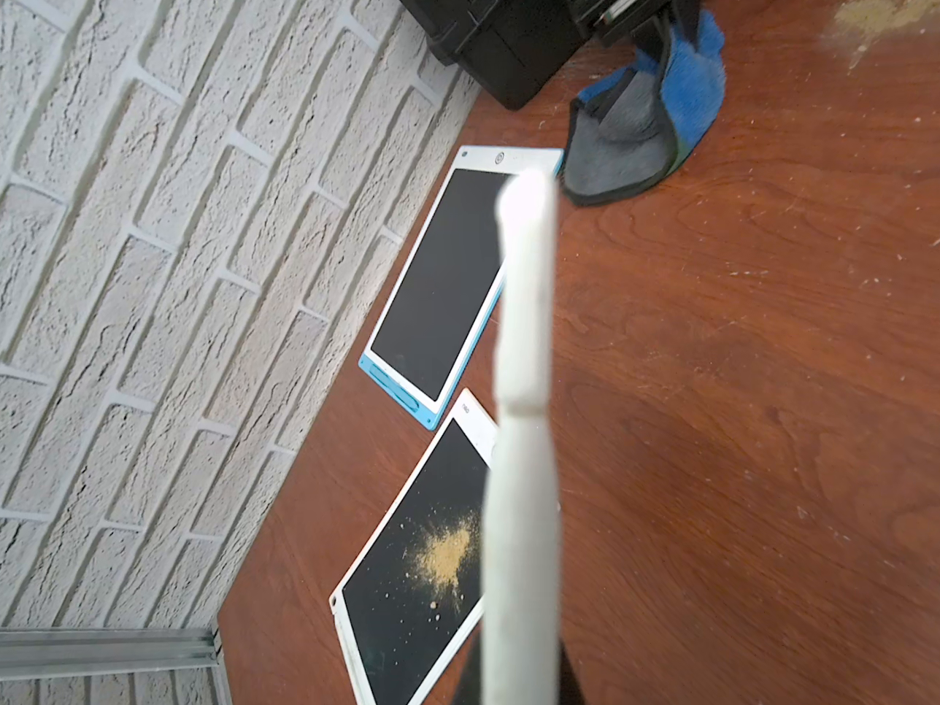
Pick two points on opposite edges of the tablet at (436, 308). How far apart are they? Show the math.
Physical size ≈ 28.2 cm
Edge pixels: (395, 399), (512, 148)
Size in the image = √((512 - 395)² + (399 - 148)²) = 277 px
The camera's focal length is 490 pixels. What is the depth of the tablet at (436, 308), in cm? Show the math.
Depth = focal length · physical size / size in the image = 490 · 28.2 / 277 = 49.9 cm
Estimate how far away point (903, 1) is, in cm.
29.9
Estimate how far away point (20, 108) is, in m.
0.431
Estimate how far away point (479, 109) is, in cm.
59.9
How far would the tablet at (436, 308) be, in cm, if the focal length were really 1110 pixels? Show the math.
Depth = focal length · physical size / size in the image = 1110 · 28.2 / 277 = 113.0 cm
